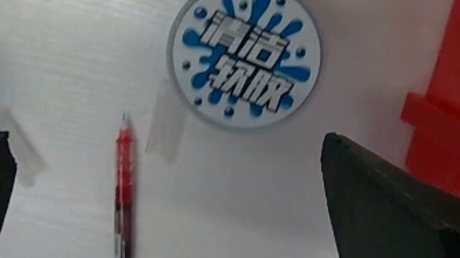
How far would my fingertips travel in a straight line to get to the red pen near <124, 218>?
Approximately 15.8 centimeters
